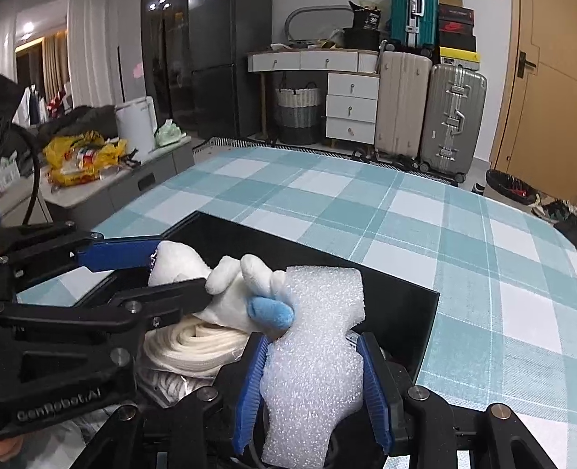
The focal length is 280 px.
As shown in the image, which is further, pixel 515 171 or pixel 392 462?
pixel 515 171

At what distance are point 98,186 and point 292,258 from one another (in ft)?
2.850

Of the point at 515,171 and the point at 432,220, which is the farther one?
the point at 515,171

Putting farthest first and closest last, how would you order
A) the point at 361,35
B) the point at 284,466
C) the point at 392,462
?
1. the point at 361,35
2. the point at 392,462
3. the point at 284,466

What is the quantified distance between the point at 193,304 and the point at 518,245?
38.8 centimetres

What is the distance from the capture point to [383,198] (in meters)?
0.379

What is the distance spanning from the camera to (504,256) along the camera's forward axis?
0.879ft

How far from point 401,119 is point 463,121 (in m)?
0.395

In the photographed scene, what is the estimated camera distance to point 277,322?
11.8 centimetres

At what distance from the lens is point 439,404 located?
6.0cm

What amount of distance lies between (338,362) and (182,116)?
3.013 metres

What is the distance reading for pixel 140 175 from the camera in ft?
2.874

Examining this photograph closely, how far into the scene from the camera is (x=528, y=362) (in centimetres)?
15.2

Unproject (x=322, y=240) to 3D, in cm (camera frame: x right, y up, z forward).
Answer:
(3.5, -0.6, 29.7)

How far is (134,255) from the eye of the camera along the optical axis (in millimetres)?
153

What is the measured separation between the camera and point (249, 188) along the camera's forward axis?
410 mm

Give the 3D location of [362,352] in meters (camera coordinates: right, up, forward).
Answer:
(0.028, -0.045, 0.099)

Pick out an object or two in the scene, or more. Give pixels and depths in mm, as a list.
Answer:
- box [410, 316]: 138 mm
